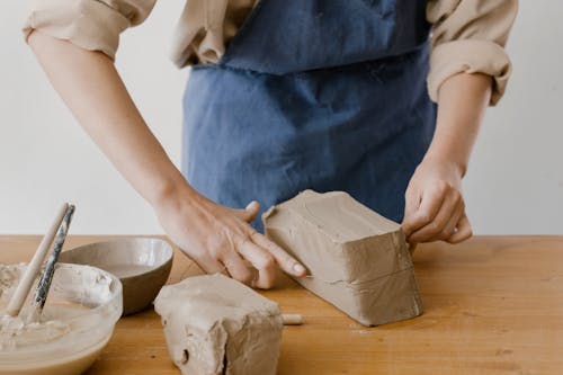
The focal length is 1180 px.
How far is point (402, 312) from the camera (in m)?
1.457
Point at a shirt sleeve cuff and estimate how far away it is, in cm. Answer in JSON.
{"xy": [470, 64], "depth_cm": 176.7}
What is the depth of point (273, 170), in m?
1.807
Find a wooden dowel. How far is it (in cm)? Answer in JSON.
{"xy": [35, 265], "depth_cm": 135.0}
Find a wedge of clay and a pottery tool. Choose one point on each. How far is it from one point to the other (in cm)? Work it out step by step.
Wedge of clay: pixel (348, 256), depth: about 143.1 cm
Pottery tool: pixel (51, 265), depth: about 136.0 cm
Difference across the image: about 34.6 cm
Depth difference = 143.1 - 136.0 = 7.1 cm
Straight-line distance = sqrt(difference across the image^2 + depth difference^2) = sqrt(34.6^2 + 7.1^2) = 35.3 cm
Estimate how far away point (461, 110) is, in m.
1.730
